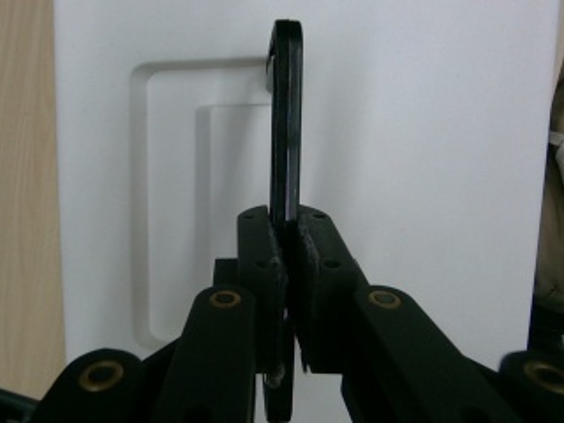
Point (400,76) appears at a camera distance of 164mm.
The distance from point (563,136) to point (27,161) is 581mm.
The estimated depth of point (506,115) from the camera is 159mm.
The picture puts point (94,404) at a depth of 49mm.
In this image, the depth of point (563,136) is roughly 436mm.
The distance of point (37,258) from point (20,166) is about 103mm.
